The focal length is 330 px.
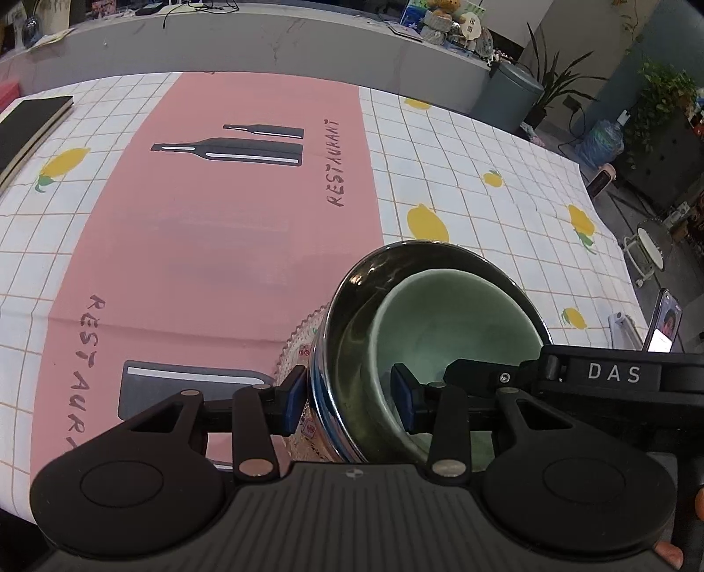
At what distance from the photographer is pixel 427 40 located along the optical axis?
1183mm

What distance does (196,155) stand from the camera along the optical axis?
0.993ft

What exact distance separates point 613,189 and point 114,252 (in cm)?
280.0

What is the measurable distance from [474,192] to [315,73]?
4.086 feet

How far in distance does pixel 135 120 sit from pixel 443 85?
1.48 metres

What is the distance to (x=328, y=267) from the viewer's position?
0.911ft

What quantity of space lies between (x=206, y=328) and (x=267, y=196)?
0.14 metres

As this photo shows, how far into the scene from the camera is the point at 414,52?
46.04 inches

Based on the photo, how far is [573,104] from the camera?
63.56 inches

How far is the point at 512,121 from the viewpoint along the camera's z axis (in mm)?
1281

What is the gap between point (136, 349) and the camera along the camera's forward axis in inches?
7.79

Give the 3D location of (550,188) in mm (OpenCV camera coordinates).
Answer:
(355, -188, 492)

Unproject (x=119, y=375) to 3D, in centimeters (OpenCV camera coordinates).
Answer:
(-16.6, 5.8, 18.4)

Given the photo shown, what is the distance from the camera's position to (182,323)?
218 millimetres

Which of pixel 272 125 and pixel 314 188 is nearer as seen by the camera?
pixel 314 188

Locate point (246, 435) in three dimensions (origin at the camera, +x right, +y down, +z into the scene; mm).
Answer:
(-26, 34, 71)

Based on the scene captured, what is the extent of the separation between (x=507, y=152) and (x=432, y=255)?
487 mm

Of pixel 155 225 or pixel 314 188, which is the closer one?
pixel 155 225

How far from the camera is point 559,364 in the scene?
10.0 centimetres

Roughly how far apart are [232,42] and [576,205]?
1.40 meters

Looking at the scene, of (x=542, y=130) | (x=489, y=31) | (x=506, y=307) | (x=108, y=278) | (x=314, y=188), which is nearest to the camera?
(x=506, y=307)

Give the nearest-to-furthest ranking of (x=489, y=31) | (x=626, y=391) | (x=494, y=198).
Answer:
(x=626, y=391) → (x=494, y=198) → (x=489, y=31)

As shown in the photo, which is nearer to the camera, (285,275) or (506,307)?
(506,307)
